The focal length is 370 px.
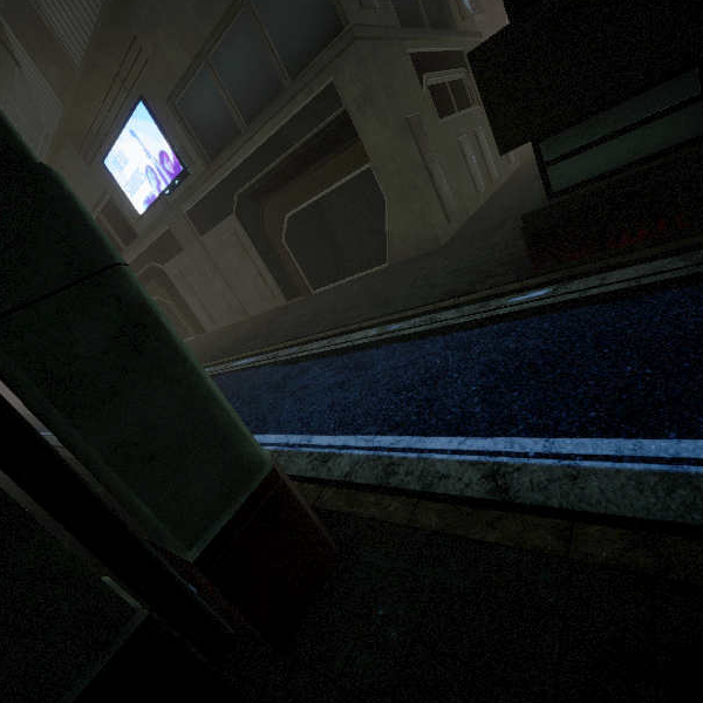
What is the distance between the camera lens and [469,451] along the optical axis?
3.67 meters

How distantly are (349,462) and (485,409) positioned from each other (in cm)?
168

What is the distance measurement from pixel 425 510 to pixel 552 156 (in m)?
5.77

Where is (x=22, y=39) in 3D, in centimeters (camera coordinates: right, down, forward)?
(-1464, -1389, 1678)

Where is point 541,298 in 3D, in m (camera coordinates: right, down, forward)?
(2.90, -0.81, 5.70)

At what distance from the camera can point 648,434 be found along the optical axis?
2.90 metres

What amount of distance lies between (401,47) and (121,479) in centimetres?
1441

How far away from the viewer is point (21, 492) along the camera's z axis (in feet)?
36.1

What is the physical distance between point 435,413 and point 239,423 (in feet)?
8.05

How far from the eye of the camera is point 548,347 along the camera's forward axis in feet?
14.8

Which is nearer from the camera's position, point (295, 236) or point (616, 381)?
point (616, 381)

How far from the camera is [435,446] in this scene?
397 cm

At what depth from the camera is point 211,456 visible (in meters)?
2.63

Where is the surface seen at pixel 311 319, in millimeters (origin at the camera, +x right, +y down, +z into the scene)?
(-1303, -1030, 12039)

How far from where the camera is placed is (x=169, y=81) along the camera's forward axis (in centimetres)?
1387

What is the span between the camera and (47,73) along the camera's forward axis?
17.2 m

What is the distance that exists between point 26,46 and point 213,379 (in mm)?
18608

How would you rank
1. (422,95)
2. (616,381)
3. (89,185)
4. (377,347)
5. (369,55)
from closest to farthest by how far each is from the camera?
(616,381), (377,347), (369,55), (422,95), (89,185)

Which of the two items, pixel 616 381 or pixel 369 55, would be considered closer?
pixel 616 381

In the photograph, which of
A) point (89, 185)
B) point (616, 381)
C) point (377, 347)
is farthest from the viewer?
point (89, 185)

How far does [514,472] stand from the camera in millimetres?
3193

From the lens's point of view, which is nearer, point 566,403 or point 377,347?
point 566,403

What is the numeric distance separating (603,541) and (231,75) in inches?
622
